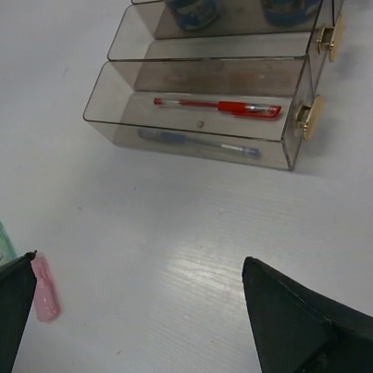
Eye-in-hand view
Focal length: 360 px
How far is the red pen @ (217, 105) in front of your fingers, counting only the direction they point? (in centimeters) 26.8 centimeters
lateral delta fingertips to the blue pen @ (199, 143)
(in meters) right: 0.051 meters
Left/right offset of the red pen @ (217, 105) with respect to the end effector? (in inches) right: 3.0 inches
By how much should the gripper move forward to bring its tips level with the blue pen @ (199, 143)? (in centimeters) 20.4 centimeters
